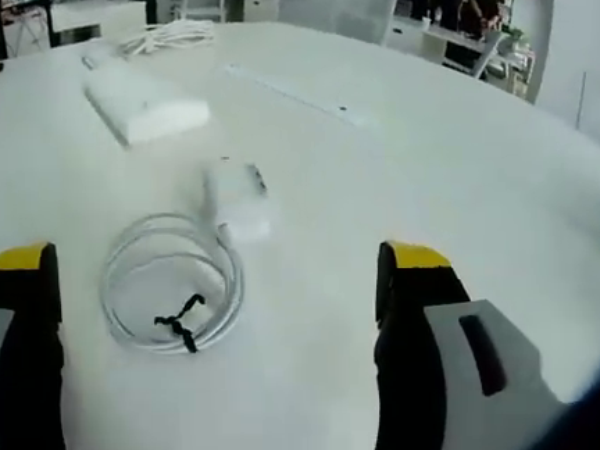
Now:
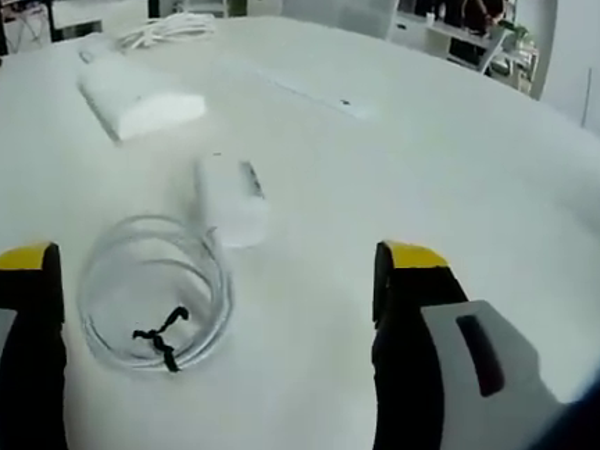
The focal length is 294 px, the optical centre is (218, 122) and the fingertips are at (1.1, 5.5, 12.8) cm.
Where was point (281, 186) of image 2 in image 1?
[285, 188]
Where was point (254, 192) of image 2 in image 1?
[260, 192]
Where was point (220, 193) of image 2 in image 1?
[228, 193]
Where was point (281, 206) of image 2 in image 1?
[286, 206]
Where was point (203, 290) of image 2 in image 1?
[217, 280]
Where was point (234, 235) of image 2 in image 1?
[243, 231]
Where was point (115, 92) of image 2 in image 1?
[122, 98]
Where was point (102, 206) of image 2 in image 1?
[111, 207]
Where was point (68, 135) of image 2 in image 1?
[77, 139]
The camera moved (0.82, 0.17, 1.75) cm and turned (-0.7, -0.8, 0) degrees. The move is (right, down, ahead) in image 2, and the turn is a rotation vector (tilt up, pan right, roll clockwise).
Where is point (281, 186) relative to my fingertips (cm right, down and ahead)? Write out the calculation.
Same point in image 1: (285, 188)
Lens distortion: small
Without the rotation = (285, 188) rotated by (0.7, 0.8, 0) degrees = (289, 184)
Disparity in x = 289 - 281 = 8 px, too small to triangulate
Estimated depth ≈ 21.3 cm
Right of the camera ≈ 4.7 cm
Down from the camera ≈ 4.8 cm
From the fingertips = (right, down, depth) - fingertips = (4.7, 4.8, 21.3) - (1.1, 5.5, 12.8) = (3.6, -0.7, 8.5) cm
Is that point where the fingertips would close? no
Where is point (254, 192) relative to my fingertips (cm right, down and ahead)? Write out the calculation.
Same point in image 1: (260, 192)
Lens distortion: small
Without the rotation = (260, 192) rotated by (0.7, 0.8, 0) degrees = (264, 188)
Disparity in x = 264 - 254 = 10 px
Pixels from centre = 264 - 218 = 46 px
Depth = (focal length * move right - pixels from centre * move ahead) / disparity = (294 * 0.82 - 46 * 1.75) / 10 = (241.08 - 80.5) / 10 = 160.58 / 10 = 16.1 cm
Right of the camera = (x - centre x) * depth / focal length = (254 - 218) * 16.1 / 294 = 2.0 cm
Down from the camera = (y - centre y) * depth / focal length = (192 - 122) * 16.1 / 294 = 3.8 cm
From the fingertips = (right, down, depth) - fingertips = (2.0, 3.8, 16.1) - (1.1, 5.5, 12.8) = (0.9, -1.7, 3.3) cm
Is that point where the fingertips would close? no
